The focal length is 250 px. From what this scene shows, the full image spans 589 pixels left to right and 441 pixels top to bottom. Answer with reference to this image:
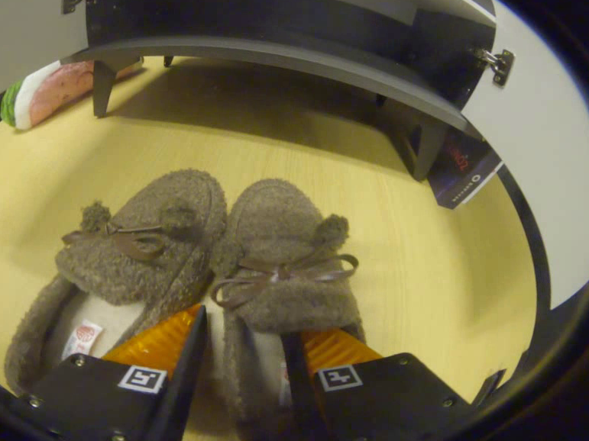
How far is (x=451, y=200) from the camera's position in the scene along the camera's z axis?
11.28 inches

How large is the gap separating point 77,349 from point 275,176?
0.243 meters

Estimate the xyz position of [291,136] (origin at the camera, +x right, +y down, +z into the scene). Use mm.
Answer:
(-1, -121, 294)

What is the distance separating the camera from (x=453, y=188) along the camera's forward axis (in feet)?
0.903

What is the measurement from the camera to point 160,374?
61 mm

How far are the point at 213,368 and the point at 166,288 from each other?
0.072m

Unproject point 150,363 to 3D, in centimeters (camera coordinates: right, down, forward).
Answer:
(-5.4, 6.9, 7.2)

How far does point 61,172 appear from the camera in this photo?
17.0 centimetres

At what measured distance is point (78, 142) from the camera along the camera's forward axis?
19.9 cm

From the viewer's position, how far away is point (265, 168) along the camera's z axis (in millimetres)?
246

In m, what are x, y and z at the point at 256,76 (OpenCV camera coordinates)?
(-0.061, -0.323, 0.404)

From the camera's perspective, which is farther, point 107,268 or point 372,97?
point 372,97

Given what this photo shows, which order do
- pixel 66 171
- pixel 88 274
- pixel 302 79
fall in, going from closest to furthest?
pixel 88 274 → pixel 66 171 → pixel 302 79

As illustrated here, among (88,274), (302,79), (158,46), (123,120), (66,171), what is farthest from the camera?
(302,79)

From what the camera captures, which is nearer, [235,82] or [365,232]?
[365,232]

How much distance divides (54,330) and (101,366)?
3.86 inches

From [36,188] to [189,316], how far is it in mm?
239

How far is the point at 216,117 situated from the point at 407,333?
35.1 centimetres

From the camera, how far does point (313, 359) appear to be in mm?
89

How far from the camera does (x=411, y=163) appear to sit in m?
0.339

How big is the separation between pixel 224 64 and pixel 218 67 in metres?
0.034

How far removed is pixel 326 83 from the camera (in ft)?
1.529

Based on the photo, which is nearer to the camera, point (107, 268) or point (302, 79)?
point (107, 268)
